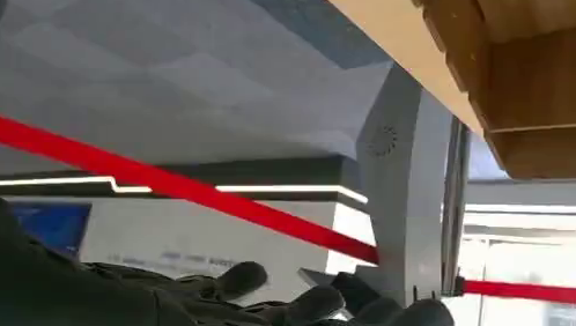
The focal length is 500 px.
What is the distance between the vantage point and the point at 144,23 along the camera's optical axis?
214.9cm

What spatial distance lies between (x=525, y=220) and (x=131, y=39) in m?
2.718

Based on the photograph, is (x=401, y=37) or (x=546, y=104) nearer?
(x=546, y=104)

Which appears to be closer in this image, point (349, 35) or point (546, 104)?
point (546, 104)

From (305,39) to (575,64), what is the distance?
1822 millimetres

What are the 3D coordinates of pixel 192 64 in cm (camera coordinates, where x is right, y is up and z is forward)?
(-44.7, 46.8, 242.9)

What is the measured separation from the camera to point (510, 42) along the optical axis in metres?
0.258

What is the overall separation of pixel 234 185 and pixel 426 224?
8.469ft

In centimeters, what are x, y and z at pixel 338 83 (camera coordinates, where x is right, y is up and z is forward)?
(23.6, 36.5, 232.2)

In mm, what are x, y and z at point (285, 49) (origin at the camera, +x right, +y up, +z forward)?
(-8, 471, 2102)

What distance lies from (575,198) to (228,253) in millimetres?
2350

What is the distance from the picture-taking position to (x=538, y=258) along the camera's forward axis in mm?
3207

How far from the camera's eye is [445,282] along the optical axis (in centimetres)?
144.1

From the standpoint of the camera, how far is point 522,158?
25.8 cm

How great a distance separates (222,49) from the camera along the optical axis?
2.225m

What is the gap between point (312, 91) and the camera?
246.0cm

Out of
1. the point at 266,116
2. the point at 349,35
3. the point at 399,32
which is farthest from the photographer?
the point at 266,116

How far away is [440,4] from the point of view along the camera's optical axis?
223 millimetres

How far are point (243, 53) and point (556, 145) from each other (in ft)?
6.720

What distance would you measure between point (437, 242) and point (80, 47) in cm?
201.2

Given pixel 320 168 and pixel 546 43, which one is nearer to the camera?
pixel 546 43

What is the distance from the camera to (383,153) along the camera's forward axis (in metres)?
1.375

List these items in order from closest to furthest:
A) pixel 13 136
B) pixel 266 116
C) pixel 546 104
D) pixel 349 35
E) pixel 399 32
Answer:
pixel 546 104, pixel 399 32, pixel 13 136, pixel 349 35, pixel 266 116
